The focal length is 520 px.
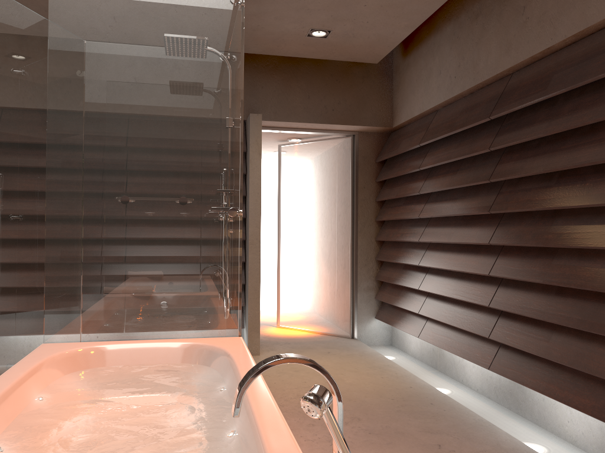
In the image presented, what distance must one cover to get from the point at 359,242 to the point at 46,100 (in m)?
3.02

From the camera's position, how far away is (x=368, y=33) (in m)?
3.90

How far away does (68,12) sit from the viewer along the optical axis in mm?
2424

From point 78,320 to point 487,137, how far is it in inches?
100

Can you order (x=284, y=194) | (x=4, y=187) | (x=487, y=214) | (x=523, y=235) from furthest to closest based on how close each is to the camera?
(x=284, y=194)
(x=487, y=214)
(x=523, y=235)
(x=4, y=187)

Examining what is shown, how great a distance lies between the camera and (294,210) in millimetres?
5505

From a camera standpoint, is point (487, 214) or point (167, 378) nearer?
point (167, 378)

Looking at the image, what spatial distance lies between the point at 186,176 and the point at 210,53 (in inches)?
24.2

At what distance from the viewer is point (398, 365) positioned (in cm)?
403

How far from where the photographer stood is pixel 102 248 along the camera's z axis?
244cm

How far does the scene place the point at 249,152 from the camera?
14.2 ft

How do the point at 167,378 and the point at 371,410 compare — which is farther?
the point at 371,410

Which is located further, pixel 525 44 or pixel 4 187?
pixel 525 44

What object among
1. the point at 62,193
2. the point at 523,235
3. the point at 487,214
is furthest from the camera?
the point at 487,214

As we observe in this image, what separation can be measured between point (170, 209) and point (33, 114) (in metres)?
1.03

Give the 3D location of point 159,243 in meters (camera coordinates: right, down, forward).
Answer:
(-0.68, 0.08, 2.50)

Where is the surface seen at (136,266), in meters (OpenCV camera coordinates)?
(-0.78, 0.19, 2.47)

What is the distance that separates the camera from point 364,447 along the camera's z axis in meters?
2.46

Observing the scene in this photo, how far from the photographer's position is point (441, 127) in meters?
3.85

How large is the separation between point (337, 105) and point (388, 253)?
1432mm

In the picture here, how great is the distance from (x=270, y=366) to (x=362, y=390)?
2.52m

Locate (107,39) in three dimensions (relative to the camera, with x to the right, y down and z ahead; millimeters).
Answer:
(-917, -878, 2460)

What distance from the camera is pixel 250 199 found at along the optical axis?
432 cm
